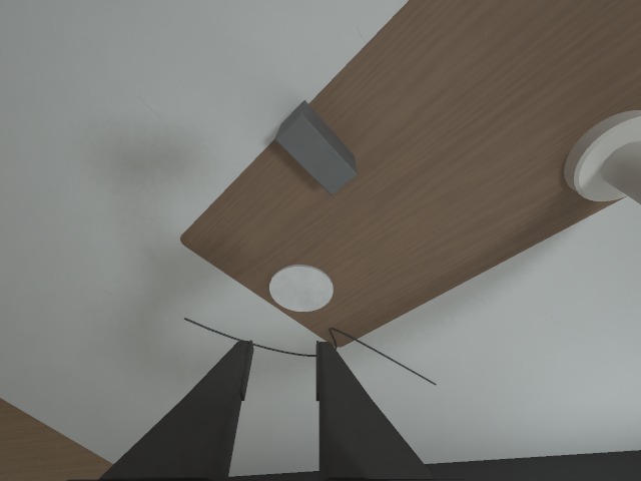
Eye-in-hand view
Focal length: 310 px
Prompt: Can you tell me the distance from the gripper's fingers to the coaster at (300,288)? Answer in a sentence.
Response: The coaster is located 12.9 inches from the end effector's fingertips.

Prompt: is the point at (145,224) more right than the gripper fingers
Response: Nope.

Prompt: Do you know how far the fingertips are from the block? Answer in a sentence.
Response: Right now, the block is 7.9 inches from the gripper tips.

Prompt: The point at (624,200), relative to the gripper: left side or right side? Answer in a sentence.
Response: Compared with the jaws, the point at (624,200) is off to the right.

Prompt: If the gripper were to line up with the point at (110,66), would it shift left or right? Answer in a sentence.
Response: The side of the gripper that the point at (110,66) is on is the left.

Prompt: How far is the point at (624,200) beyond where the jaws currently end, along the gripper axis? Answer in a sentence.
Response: The gripper's remaining advance to be level with the point at (624,200) is 9.3 inches.

